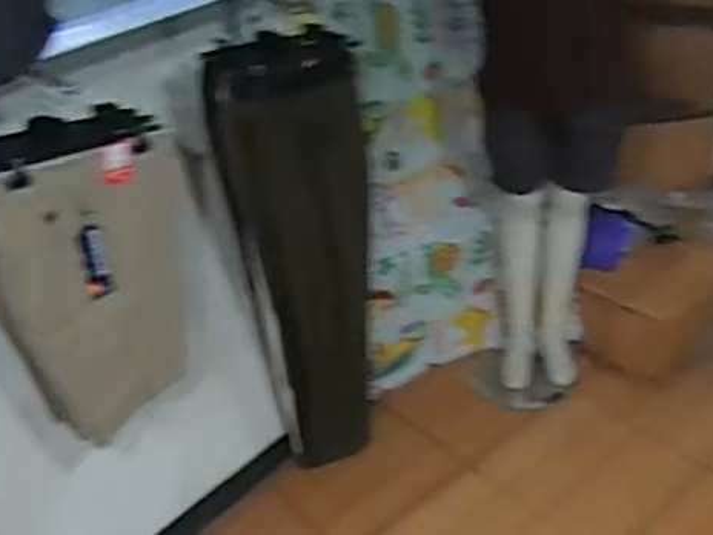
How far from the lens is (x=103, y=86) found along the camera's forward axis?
1.831 meters

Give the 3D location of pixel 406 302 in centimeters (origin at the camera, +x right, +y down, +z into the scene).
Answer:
(13.2, 9.2, 235.4)

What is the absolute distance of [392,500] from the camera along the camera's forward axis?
6.532 ft

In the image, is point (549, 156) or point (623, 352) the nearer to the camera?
point (549, 156)

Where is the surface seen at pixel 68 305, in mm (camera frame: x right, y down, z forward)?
(-487, 64, 1482)

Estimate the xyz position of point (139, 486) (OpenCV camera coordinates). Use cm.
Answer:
(-47.2, 47.6, 191.0)

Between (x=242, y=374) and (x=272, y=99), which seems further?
(x=242, y=374)

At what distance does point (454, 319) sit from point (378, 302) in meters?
0.262

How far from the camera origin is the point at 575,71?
1.978 m

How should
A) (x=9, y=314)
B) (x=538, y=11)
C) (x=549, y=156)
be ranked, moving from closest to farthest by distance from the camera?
1. (x=9, y=314)
2. (x=538, y=11)
3. (x=549, y=156)

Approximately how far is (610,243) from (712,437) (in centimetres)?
57.7

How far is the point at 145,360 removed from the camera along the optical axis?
1.659 m

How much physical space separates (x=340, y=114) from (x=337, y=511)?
0.880m

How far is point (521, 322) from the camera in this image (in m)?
2.383

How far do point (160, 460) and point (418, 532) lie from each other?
58.8 centimetres

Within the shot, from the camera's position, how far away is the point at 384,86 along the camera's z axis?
2375mm

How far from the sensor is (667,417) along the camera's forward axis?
2394 millimetres

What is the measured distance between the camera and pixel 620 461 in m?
2.165

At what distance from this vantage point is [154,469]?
1.937m

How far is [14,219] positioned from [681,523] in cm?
154.9

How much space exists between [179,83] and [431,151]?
2.612 feet

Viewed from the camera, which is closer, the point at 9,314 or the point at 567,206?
the point at 9,314

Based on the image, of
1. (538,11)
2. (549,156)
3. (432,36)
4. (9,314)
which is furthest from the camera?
(432,36)
